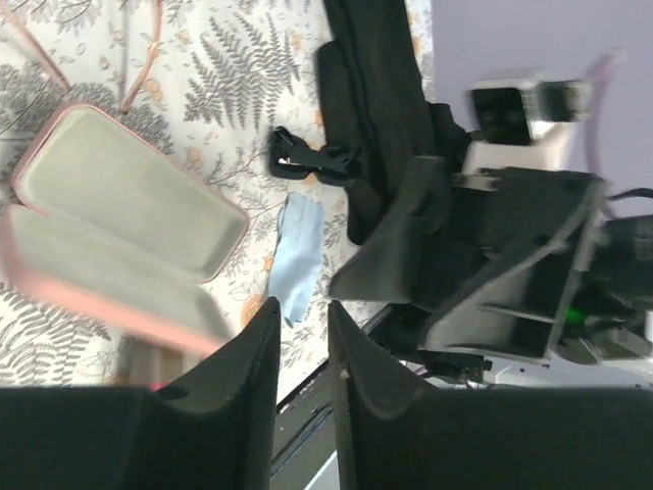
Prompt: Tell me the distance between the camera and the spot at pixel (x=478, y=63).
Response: about 73.7 cm

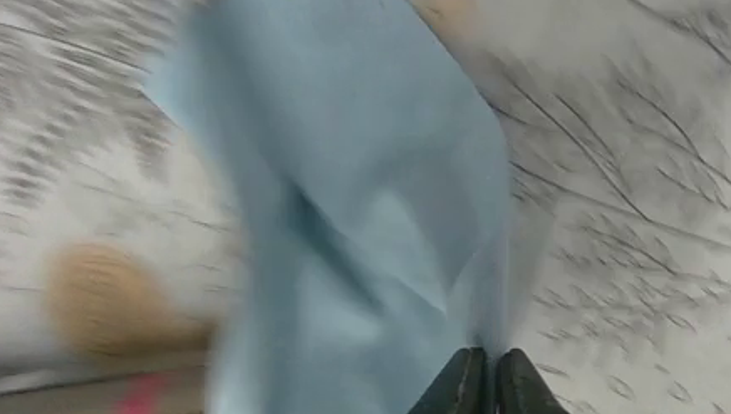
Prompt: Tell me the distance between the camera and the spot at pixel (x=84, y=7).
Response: about 20.7 cm

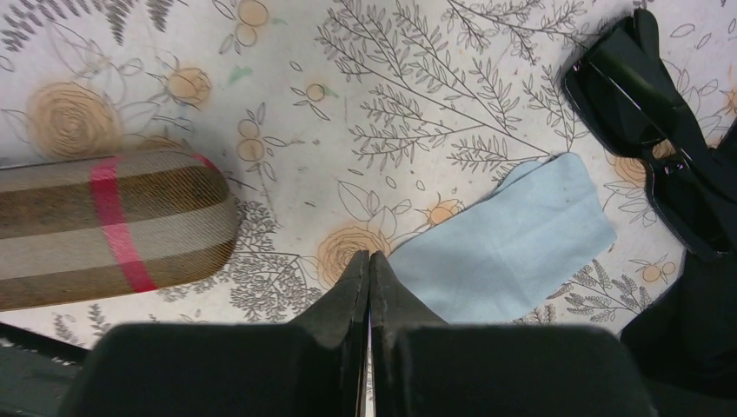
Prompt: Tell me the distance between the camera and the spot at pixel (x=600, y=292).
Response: about 22.4 cm

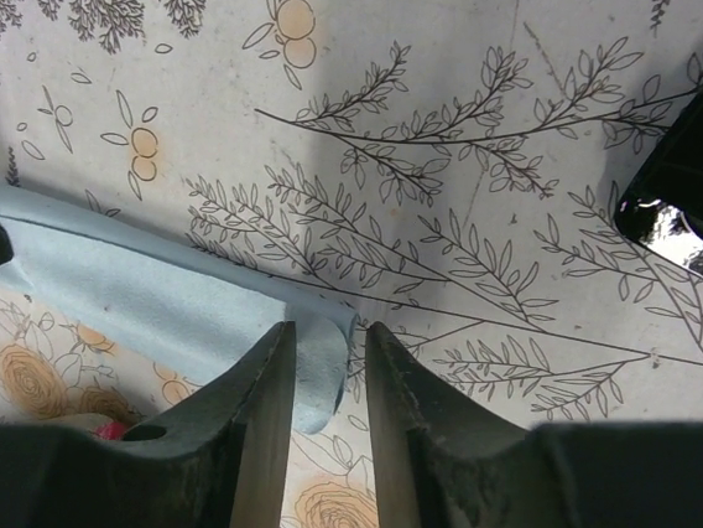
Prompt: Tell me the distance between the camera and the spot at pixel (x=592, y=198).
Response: about 12.3 cm

